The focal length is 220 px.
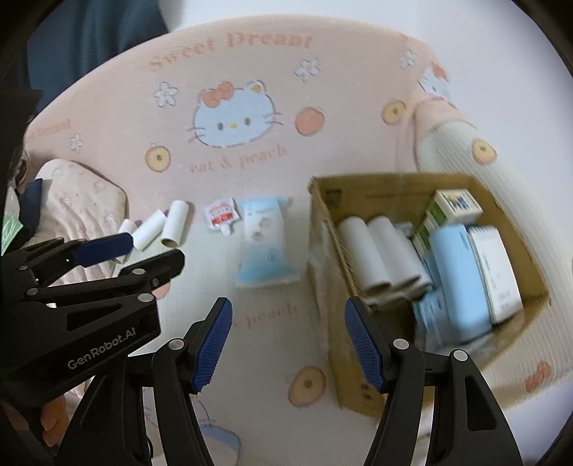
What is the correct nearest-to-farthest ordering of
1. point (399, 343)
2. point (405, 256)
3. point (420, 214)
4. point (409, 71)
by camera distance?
point (399, 343) → point (405, 256) → point (420, 214) → point (409, 71)

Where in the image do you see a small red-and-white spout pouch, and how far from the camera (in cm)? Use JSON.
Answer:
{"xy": [220, 215], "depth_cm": 44.0}

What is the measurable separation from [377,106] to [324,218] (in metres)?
0.394

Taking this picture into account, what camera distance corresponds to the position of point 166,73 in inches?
11.74

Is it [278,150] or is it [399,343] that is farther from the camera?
[278,150]

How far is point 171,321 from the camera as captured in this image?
1.055ft

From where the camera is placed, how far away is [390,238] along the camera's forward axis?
253mm

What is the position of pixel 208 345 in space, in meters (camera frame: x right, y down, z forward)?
(-0.032, 0.042, 0.080)

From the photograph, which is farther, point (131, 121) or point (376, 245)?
point (131, 121)

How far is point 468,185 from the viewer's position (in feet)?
0.852

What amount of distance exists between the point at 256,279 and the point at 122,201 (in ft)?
1.333

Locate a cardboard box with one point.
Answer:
(344, 355)

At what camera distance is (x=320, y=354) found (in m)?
0.287

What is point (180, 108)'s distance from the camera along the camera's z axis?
1.172 feet

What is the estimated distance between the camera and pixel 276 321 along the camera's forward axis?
322mm

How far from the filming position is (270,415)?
234 millimetres

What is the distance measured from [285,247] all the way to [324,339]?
0.162m

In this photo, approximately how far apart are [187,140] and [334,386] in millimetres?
524

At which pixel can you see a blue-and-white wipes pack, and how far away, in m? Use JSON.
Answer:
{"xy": [263, 244], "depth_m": 0.364}

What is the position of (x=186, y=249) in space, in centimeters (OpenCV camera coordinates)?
(-20.2, 1.2, 40.8)
